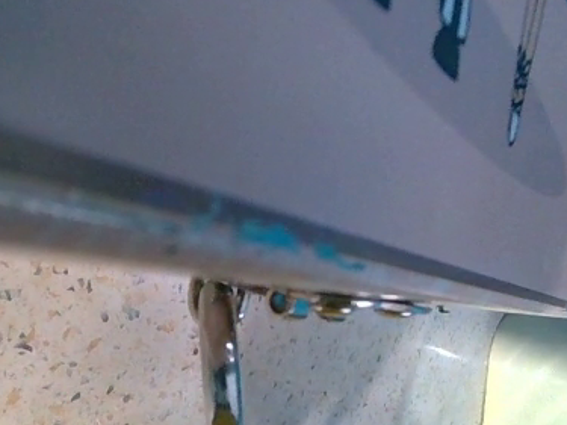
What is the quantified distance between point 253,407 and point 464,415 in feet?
0.853

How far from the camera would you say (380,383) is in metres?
0.270

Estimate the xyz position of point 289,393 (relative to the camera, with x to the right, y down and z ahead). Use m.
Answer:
(0.002, 0.064, 0.204)

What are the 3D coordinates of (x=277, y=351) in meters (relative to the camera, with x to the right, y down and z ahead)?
(-0.002, 0.047, 0.194)

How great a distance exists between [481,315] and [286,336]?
0.780 ft

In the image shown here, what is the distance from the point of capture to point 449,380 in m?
0.357

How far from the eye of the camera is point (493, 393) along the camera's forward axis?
430mm

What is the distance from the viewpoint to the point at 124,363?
0.454 feet

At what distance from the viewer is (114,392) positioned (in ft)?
0.447

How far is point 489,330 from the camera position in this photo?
0.415m

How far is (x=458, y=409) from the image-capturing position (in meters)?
0.385

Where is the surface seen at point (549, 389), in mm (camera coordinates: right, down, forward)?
(182, 122, 406)

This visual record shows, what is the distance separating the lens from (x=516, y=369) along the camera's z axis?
0.419 m

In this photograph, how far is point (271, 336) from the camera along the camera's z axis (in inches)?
7.50
